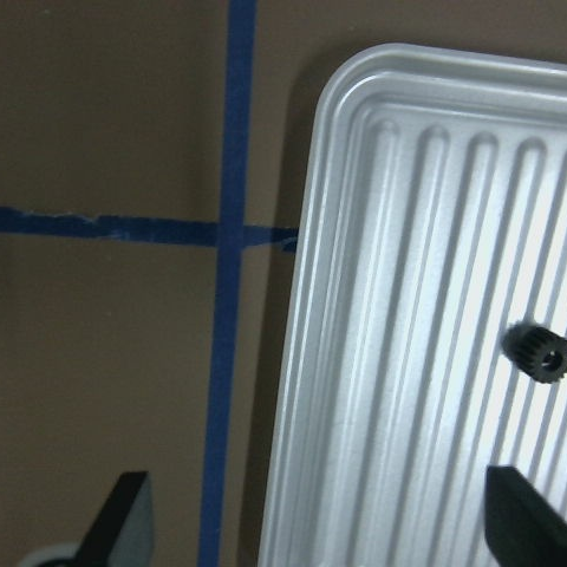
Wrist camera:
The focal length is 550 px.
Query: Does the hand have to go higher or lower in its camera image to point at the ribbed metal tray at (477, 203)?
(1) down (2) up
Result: 2
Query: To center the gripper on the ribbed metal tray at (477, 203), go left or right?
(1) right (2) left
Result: 1
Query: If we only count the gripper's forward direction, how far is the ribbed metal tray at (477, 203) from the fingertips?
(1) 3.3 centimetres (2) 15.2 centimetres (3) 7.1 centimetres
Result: 3
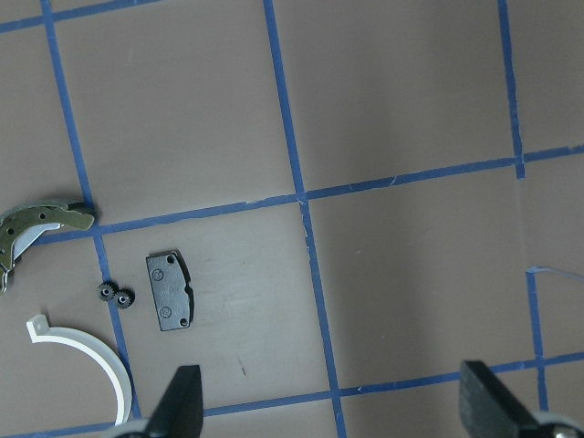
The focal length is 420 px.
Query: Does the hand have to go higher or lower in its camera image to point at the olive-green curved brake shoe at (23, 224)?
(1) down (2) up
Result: 2
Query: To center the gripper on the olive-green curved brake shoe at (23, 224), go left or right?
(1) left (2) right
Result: 1
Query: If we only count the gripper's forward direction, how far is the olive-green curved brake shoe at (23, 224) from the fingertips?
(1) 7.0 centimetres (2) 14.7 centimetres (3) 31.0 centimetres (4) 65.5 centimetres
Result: 3
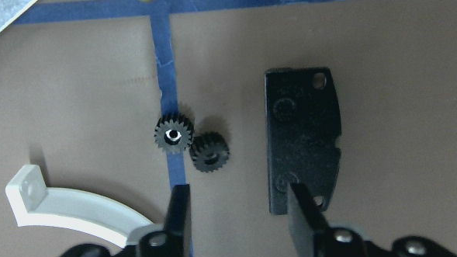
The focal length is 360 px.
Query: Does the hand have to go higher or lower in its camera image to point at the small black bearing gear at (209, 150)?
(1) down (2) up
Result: 2
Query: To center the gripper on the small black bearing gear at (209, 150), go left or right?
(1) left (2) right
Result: 1
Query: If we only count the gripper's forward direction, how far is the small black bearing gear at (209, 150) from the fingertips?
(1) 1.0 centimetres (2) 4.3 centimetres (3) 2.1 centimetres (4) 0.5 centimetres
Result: 2
